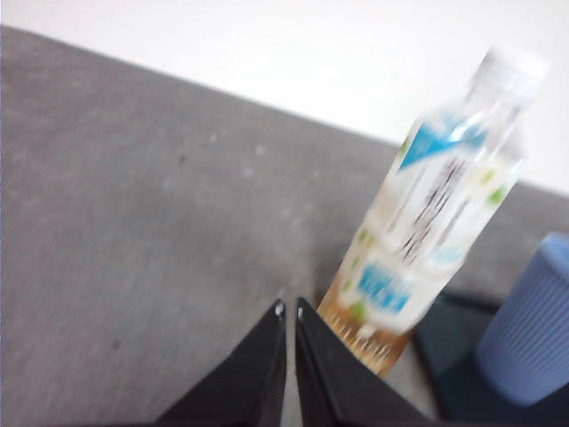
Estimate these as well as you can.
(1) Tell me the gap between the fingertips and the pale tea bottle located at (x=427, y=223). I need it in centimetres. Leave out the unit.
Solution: 11.7
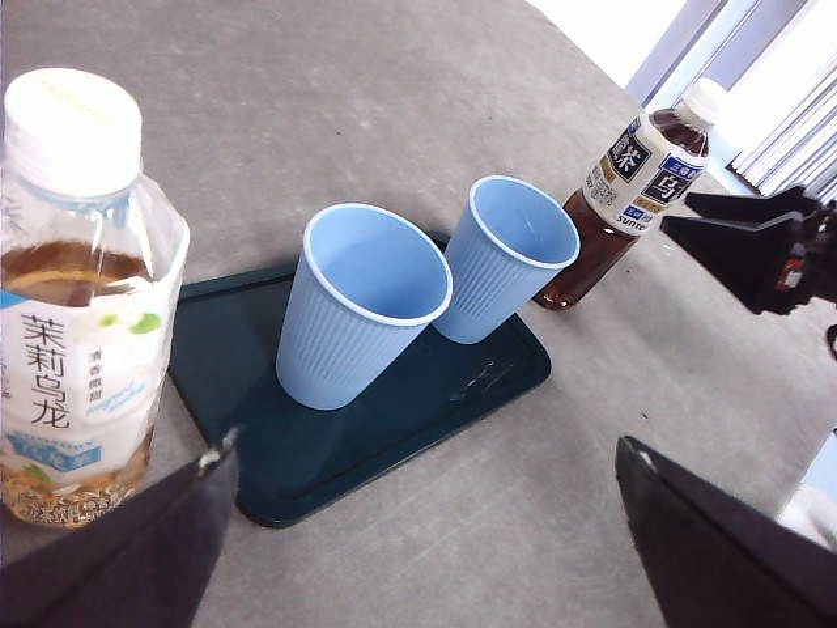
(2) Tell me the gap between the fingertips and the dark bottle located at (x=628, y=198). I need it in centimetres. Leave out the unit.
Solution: 37.6
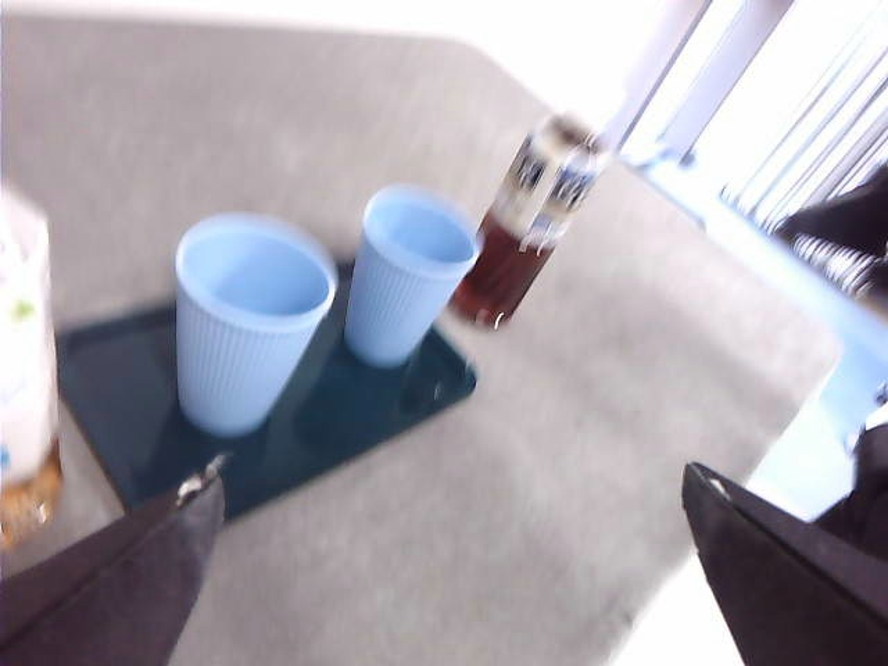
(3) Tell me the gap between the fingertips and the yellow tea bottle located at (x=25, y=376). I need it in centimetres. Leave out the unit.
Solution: 22.7
